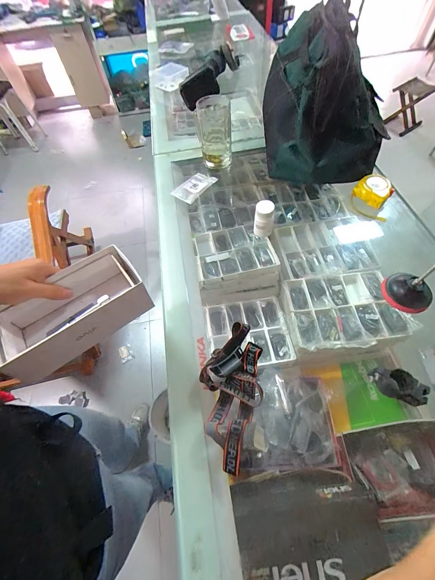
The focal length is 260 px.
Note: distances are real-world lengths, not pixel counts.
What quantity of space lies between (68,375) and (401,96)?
308.0 centimetres

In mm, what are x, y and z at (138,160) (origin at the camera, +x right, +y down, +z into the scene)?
(-695, -1135, 2246)

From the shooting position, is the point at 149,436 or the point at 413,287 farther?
the point at 149,436

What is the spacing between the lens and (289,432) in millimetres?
531

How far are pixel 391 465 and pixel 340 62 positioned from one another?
0.79m

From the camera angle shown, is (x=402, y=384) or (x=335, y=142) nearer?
(x=402, y=384)

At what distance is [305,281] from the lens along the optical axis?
632 mm

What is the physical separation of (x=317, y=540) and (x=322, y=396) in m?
0.24

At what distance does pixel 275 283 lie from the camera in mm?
642

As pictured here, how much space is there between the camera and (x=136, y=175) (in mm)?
2123

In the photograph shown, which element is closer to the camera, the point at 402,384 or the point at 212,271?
the point at 402,384

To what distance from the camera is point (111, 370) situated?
1.29 m

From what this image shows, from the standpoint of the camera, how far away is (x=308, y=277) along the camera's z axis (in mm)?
642

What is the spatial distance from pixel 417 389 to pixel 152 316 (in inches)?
49.38

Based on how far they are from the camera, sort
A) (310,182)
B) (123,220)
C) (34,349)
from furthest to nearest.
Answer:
(123,220) → (310,182) → (34,349)

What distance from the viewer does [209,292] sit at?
2.124 ft

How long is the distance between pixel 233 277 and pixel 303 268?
19.7cm

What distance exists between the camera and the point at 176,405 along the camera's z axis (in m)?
0.39

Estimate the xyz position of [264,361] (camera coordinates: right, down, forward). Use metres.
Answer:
(0.110, 0.168, 0.603)

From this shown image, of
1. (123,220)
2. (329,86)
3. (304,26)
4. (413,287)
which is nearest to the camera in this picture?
(413,287)

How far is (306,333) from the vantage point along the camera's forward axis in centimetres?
55.8

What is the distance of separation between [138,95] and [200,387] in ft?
9.14

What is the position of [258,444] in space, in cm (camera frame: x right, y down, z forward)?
(8.1, 30.6, 50.6)
